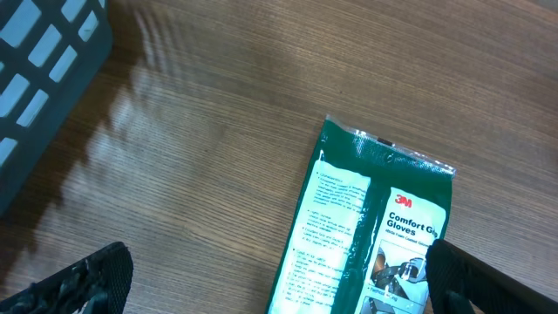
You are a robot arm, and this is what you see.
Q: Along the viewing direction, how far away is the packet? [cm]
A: roughly 24.2 centimeters
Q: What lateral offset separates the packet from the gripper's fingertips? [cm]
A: 7.9 centimeters to the right
